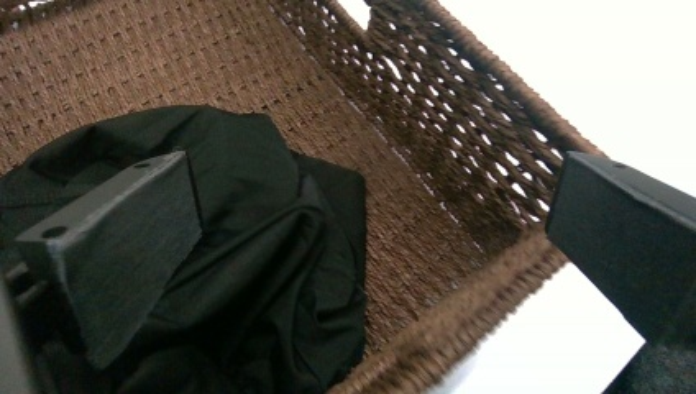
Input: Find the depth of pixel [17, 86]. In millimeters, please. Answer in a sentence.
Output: Pixel [17, 86] sits about 258 mm away.
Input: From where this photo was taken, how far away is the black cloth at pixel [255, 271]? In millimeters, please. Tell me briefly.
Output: About 149 mm.
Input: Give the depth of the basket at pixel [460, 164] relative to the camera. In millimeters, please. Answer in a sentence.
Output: It's about 199 mm away.
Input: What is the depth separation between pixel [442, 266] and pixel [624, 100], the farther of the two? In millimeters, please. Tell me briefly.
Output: 68 mm more distance.
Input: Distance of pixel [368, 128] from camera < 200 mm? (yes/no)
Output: No.
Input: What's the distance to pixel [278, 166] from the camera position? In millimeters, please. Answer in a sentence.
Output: I'd estimate 192 mm.
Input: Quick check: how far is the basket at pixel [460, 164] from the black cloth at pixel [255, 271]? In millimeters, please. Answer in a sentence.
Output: The distance is about 123 mm.
